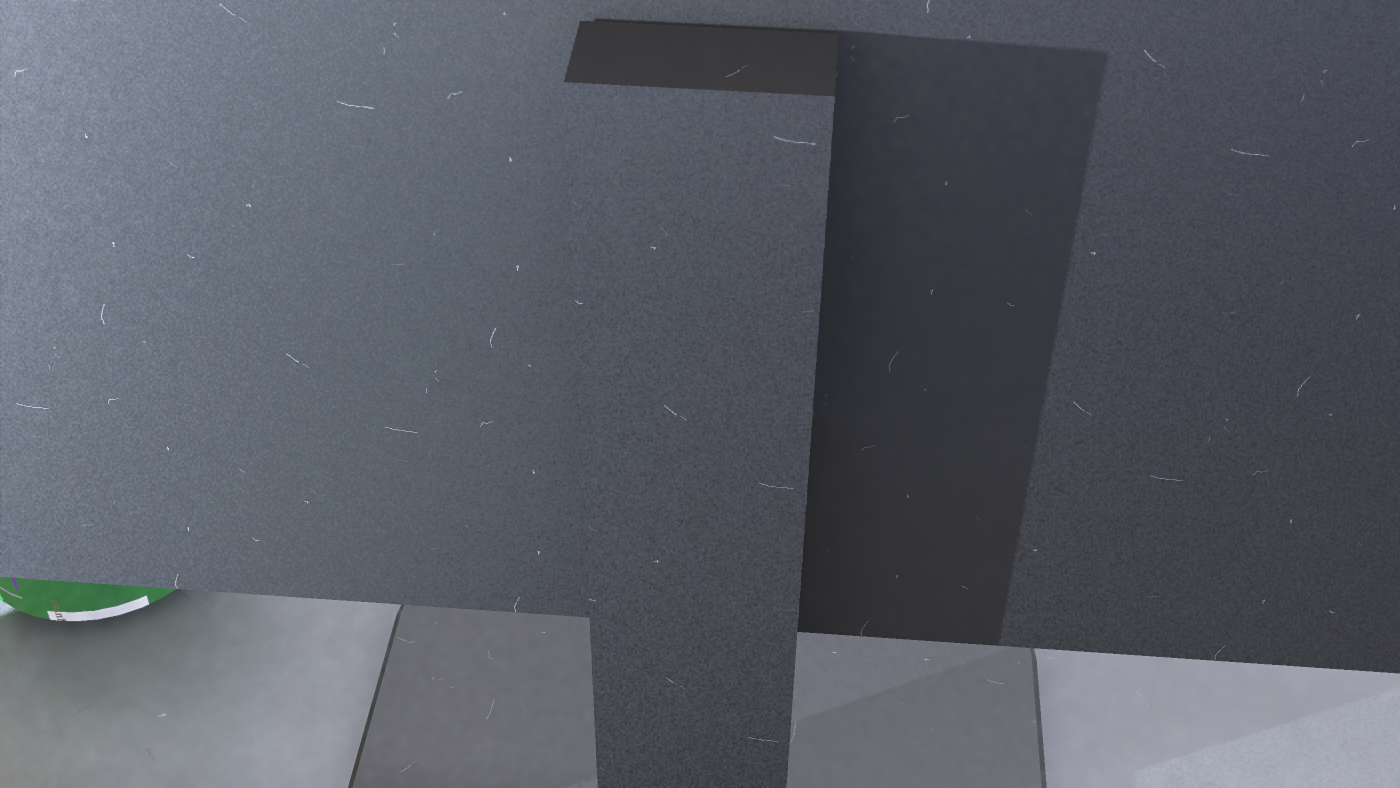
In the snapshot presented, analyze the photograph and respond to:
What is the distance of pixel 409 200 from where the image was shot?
0.413 metres

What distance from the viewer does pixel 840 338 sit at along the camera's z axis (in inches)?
16.91

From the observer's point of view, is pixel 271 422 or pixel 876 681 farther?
pixel 876 681

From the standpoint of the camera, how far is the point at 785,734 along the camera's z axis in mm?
491

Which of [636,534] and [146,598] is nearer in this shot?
[636,534]

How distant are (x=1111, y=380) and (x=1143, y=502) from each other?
4.3 centimetres

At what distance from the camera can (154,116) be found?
0.403m

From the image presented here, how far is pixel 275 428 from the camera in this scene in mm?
466

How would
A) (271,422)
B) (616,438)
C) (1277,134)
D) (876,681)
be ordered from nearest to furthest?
(1277,134) → (616,438) → (271,422) → (876,681)

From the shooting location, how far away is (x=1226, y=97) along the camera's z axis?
0.377m

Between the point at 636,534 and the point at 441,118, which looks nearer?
the point at 441,118

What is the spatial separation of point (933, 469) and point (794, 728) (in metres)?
0.149

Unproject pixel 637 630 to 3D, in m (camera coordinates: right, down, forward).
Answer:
(-0.017, 0.063, 0.467)

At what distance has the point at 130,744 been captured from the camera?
57.6cm

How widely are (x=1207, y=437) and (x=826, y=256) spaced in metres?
0.110

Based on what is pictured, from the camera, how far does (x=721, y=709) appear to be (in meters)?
0.486

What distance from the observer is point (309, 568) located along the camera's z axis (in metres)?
0.501

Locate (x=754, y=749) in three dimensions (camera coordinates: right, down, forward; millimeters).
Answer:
(15, 100, 496)

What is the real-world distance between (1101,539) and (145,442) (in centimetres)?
25.7

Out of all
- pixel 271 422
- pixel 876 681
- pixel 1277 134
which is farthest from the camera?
pixel 876 681

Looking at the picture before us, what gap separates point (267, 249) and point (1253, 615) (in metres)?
0.279

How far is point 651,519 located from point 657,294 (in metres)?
0.071

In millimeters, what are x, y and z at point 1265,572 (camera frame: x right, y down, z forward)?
(151, 48, 471)
